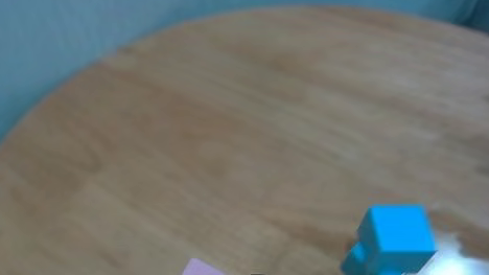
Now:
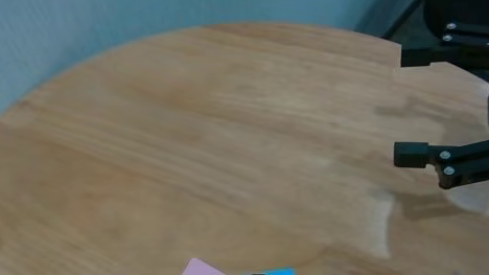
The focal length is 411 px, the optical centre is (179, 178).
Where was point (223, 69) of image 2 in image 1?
[328, 44]
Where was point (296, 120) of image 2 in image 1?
[402, 97]
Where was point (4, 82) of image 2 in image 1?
[116, 24]
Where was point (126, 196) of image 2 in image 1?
[229, 140]
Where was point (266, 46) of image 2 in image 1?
[373, 29]
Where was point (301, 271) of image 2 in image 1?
hidden
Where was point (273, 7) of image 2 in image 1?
hidden
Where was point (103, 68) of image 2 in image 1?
[209, 29]
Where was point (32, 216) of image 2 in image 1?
[134, 146]
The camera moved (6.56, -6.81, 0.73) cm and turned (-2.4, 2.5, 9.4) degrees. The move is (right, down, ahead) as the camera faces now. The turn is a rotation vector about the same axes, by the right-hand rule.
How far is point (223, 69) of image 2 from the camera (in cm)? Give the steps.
Same point in image 1: (328, 44)
Lens distortion: small
With the camera's turn undone = (328, 44) rotated by (2.4, -2.5, -9.4) degrees = (285, 5)
Parallax in y = 5 - 69 = -64 px
Pixels from centre = 5 - 178 = -173 px
Depth = (focal length * move down - pixels from centre * move ahead) / parallax = (411 * (-6.81) - (-173) * 0.73) / (-64) = (-2798.91 - (-126.29)) / (-64) = -2672.62 / (-64) = 41.8 cm
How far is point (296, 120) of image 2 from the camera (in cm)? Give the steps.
Same point in image 1: (402, 97)
Lens distortion: small
With the camera's turn undone = (402, 97) rotated by (2.4, -2.5, -9.4) degrees = (364, 47)
Parallax in y = 47 - 120 = -73 px
Pixels from centre = 47 - 178 = -131 px
Depth = (focal length * move down - pixels from centre * move ahead) / parallax = (411 * (-6.81) - (-131) * 0.73) / (-73) = (-2798.91 - (-95.63)) / (-73) = -2703.28 / (-73) = 37.0 cm
